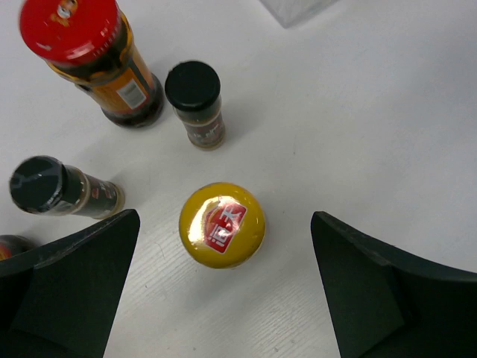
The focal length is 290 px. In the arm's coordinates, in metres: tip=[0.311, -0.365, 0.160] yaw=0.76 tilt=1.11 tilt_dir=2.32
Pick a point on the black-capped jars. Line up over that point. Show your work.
Black-capped jars: pixel (195, 101)
Where the gripper would land: (224, 216)
Gap right in the picture ≈ -0.023 m
Gap up in the picture ≈ 0.086 m
Picture right, in the arm's axes = (cos(yaw), sin(yaw)) = (cos(0.76), sin(0.76)) = (0.725, 0.689)
Picture up, in the arm's axes = (-sin(yaw), cos(yaw)) = (-0.689, 0.725)
Move = gap right * picture right + gap up * picture up = -0.023 * (0.725, 0.689) + 0.086 * (-0.689, 0.725) = (-0.076, 0.047) m
Target = tip + move = (0.311, -0.365) + (-0.076, 0.047) = (0.235, -0.318) m
Length of the move = sqrt((-0.076)^2 + 0.047^2) = 0.089 m
Lined up to begin with (within 0.02 m)? 0.089 >= 0.02, so no
